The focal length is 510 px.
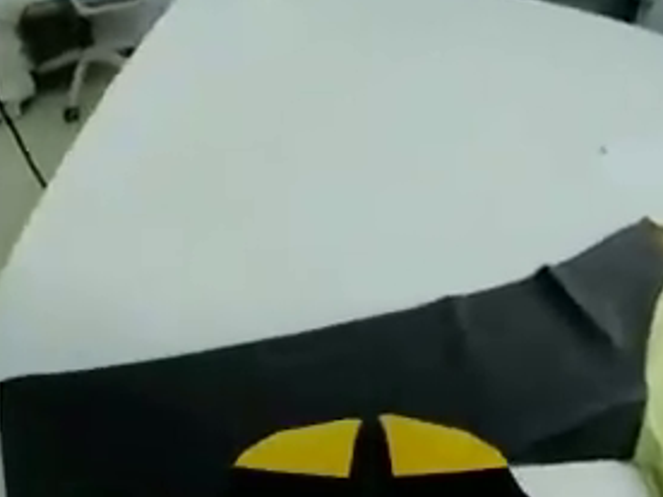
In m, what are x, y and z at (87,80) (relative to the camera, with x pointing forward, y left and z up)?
(1.900, 1.049, 0.674)

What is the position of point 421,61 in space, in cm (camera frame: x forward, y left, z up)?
(54.8, -10.1, 21.3)

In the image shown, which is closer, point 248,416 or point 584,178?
point 248,416

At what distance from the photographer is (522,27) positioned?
2.387ft

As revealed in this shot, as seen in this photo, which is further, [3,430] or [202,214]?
[202,214]

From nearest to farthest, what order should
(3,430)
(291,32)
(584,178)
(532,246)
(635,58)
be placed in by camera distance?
(3,430) → (532,246) → (584,178) → (291,32) → (635,58)

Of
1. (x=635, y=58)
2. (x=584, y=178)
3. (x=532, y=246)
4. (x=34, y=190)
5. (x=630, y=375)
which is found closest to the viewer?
(x=630, y=375)

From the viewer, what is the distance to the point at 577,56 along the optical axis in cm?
67.0

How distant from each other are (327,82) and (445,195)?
186mm

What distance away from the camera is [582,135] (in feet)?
1.55

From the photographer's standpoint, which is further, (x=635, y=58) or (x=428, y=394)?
(x=635, y=58)

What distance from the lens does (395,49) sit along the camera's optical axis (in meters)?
0.57

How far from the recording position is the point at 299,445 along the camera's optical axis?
99 mm

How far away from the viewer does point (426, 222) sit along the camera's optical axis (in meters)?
0.34

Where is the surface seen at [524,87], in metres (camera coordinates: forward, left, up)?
(0.537, -0.222, 0.183)

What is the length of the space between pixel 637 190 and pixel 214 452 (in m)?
0.41

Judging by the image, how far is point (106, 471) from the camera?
195mm

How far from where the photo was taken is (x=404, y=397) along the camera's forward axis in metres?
0.24

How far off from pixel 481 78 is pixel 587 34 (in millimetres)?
426

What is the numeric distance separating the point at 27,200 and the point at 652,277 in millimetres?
1646

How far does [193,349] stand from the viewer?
0.822 ft

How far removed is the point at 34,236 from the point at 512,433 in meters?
0.30

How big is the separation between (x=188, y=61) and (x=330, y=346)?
0.35 metres
